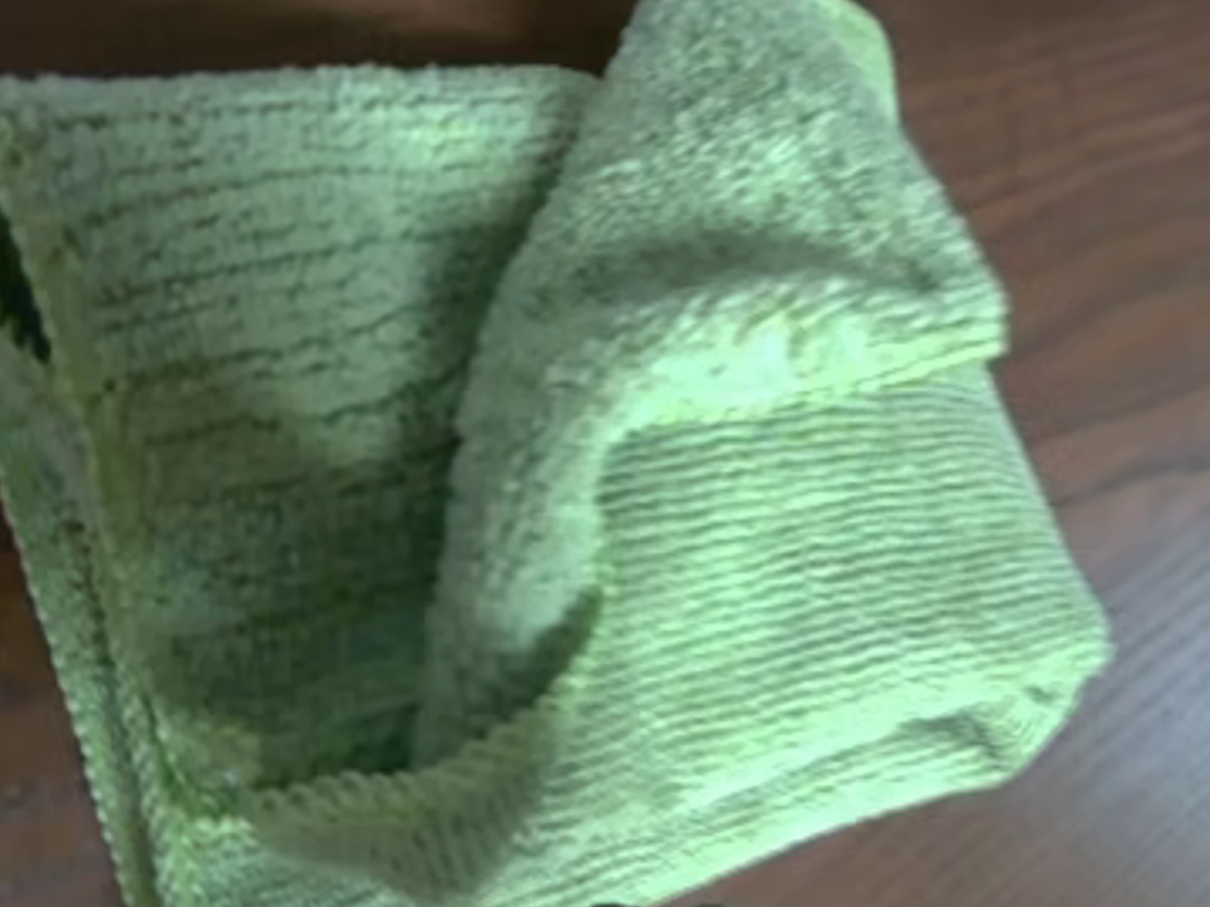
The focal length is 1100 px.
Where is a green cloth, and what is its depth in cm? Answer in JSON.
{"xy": [554, 581], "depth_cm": 11.2}
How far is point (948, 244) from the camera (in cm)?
12.2
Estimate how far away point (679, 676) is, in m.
0.127
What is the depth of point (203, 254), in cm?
10.6
